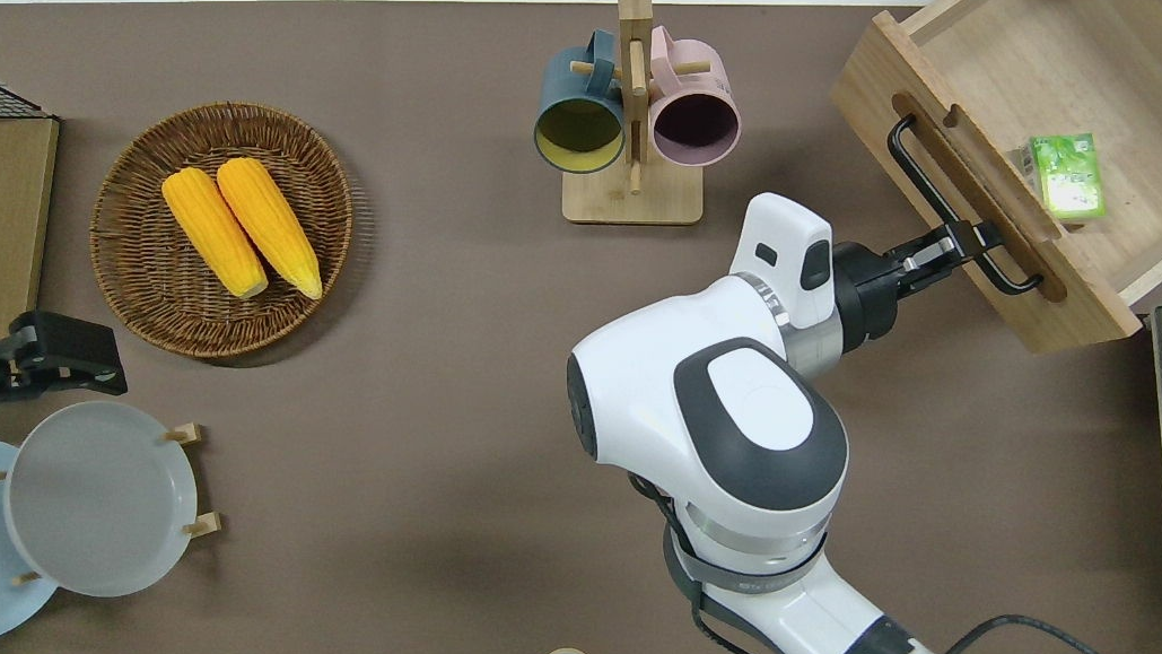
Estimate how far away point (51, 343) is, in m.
0.433
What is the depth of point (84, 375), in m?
0.476
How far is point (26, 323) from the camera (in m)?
0.429
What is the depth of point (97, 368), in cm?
46.9
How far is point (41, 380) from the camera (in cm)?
45.8
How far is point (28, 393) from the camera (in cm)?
45.4
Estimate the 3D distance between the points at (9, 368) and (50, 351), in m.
0.030
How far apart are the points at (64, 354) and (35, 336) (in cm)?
1.7
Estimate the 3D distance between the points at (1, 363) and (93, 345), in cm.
4.9
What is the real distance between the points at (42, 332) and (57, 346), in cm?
1.0
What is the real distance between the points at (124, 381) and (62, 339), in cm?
7.6
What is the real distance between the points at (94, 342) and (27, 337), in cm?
4.8
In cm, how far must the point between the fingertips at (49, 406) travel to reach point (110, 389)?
5.2
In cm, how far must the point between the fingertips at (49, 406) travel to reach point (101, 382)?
5.6
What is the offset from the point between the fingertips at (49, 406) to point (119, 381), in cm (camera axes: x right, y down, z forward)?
5.2, -1.7, -0.9
